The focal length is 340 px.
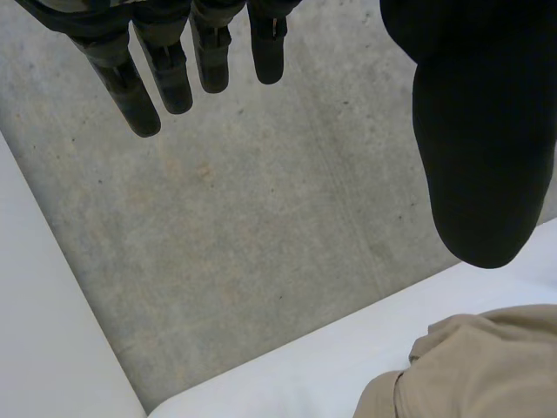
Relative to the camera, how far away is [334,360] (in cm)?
61.2

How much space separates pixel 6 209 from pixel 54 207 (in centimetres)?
9.5

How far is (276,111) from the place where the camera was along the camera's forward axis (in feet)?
2.289

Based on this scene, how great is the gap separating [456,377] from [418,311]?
0.303 meters

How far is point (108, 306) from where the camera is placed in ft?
2.281

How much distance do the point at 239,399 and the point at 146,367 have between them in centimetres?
23.0

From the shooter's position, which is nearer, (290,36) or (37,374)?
(37,374)

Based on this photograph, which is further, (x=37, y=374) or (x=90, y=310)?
(x=90, y=310)

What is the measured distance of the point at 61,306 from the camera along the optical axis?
0.595m

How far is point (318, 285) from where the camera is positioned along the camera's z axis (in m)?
0.741

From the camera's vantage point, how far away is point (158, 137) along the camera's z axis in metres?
0.677

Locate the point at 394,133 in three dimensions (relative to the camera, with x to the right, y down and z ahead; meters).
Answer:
(0.247, -0.167, 0.729)

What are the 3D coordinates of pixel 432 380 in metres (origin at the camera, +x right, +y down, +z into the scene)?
(0.167, 0.184, 0.371)

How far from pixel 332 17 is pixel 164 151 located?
17.14 inches

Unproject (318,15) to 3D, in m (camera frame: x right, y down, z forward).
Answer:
(0.079, -0.400, 0.689)

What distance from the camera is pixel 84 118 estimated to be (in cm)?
65.7

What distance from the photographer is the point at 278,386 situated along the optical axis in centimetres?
60.7

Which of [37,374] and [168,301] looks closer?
[37,374]

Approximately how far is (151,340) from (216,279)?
0.188m

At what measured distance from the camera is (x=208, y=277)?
2.339 ft

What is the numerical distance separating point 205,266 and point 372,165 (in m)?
0.412
